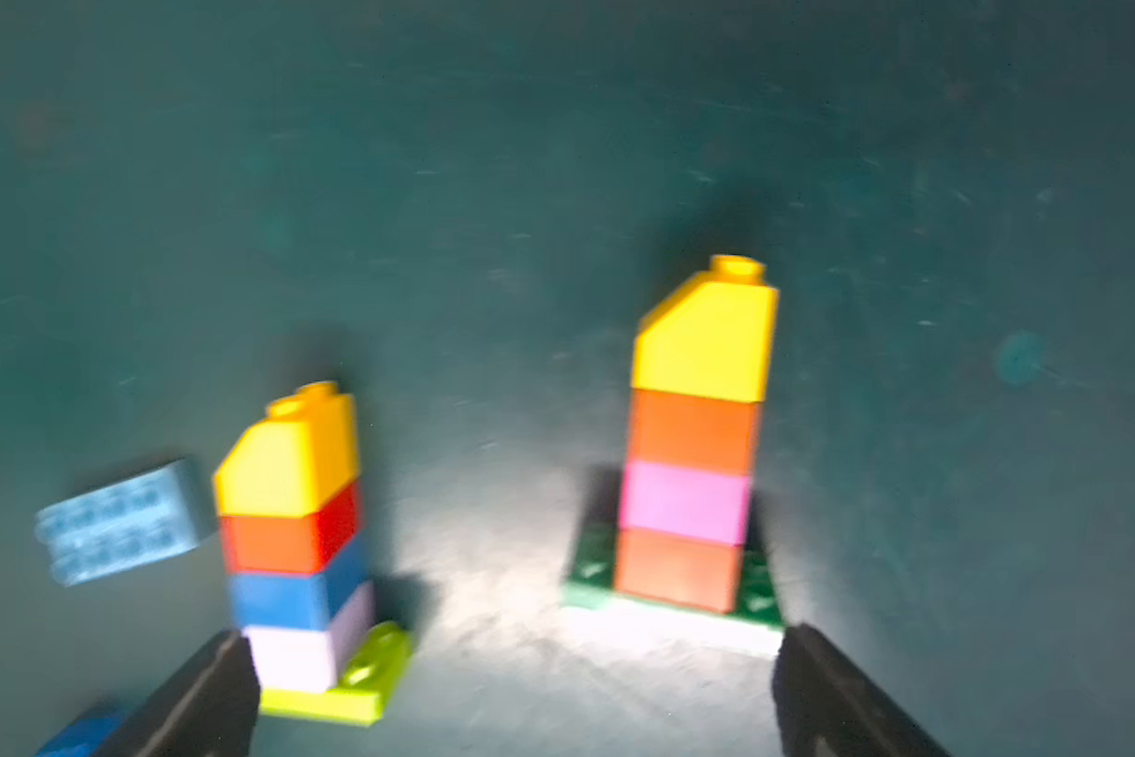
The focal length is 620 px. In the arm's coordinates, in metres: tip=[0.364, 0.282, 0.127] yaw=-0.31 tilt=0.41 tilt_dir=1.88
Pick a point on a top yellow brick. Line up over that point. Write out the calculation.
Top yellow brick: pixel (704, 341)
Where the gripper would land: (590, 435)
Offset right in the picture: about 0.032 m
Offset up in the picture: about 0.037 m
Picture right, in the arm's axes = (cos(yaw), sin(yaw)) = (cos(-0.31), sin(-0.31)) = (0.952, -0.305)
Picture up, in the arm's axes = (-sin(yaw), cos(yaw)) = (0.305, 0.952)
Move = offset right * picture right + offset up * picture up = 0.032 * (0.952, -0.305) + 0.037 * (0.305, 0.952) = (0.042, 0.025) m
Target = tip + move = (0.364, 0.282) + (0.042, 0.025) = (0.406, 0.307) m
Length of the move = sqrt(0.042^2 + 0.025^2) = 0.049 m
Lined up to begin with (within 0.02 m)? 0.049 >= 0.02, so no
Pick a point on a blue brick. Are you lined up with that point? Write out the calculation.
Blue brick: pixel (275, 598)
Where the gripper would land: (590, 435)
Offset right in the picture: about -0.099 m
Offset up in the picture: about -0.049 m
Picture right, in the arm's axes = (cos(yaw), sin(yaw)) = (cos(-0.31), sin(-0.31)) = (0.952, -0.305)
Picture up, in the arm's axes = (-sin(yaw), cos(yaw)) = (0.305, 0.952)
Move = offset right * picture right + offset up * picture up = -0.099 * (0.952, -0.305) + (-0.049) * (0.305, 0.952) = (-0.109, -0.016) m
Target = tip + move = (0.364, 0.282) + (-0.109, -0.016) = (0.255, 0.266) m
Length of the move = sqrt((-0.109)^2 + (-0.016)^2) = 0.110 m
Lined up (within 0.02 m)? 0.110 >= 0.02, so no
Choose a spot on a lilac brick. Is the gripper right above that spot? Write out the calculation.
Lilac brick: pixel (686, 502)
Where the gripper would land: (590, 435)
Offset right in the picture: about 0.030 m
Offset up in the picture: about -0.006 m
Picture right, in the arm's axes = (cos(yaw), sin(yaw)) = (cos(-0.31), sin(-0.31)) = (0.952, -0.305)
Picture up, in the arm's axes = (-sin(yaw), cos(yaw)) = (0.305, 0.952)
Move = offset right * picture right + offset up * picture up = 0.030 * (0.952, -0.305) + (-0.006) * (0.305, 0.952) = (0.027, -0.015) m
Target = tip + move = (0.364, 0.282) + (0.027, -0.015) = (0.391, 0.267) m
Length of the move = sqrt(0.027^2 + (-0.015)^2) = 0.031 m
Lined up (within 0.02 m)? 0.031 >= 0.02, so no
